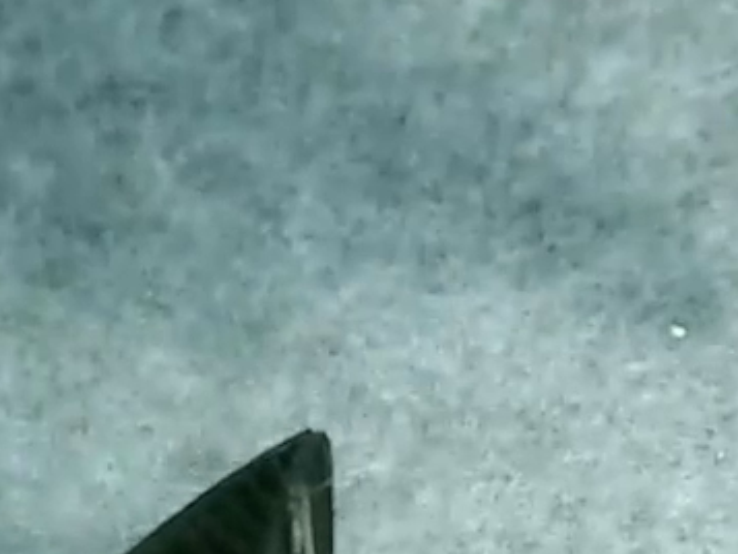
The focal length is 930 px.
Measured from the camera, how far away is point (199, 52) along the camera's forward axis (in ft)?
0.39

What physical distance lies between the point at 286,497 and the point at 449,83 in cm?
5.5

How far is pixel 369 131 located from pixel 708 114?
44 mm

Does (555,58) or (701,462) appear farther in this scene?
(701,462)

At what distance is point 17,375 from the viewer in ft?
0.45

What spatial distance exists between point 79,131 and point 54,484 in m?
0.06

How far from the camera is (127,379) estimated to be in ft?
0.45

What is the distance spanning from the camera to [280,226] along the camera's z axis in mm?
127

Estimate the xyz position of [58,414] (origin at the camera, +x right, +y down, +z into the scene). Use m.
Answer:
(-0.045, 0.020, 0.141)

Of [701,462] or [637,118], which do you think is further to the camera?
[701,462]

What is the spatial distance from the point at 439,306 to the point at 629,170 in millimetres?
32

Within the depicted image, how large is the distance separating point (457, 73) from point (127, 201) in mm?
47

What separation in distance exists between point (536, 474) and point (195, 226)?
6.3cm

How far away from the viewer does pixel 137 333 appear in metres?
0.14

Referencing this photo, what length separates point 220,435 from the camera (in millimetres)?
140

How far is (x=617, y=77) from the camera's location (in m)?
0.12

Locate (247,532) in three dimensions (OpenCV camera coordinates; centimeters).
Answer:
(-1.3, 2.7, 10.2)

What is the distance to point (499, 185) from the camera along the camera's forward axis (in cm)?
12.3

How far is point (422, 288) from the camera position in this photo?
0.13 meters

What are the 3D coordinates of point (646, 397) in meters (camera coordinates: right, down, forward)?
(0.041, 0.018, 0.136)

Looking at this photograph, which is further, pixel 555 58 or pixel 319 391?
pixel 319 391
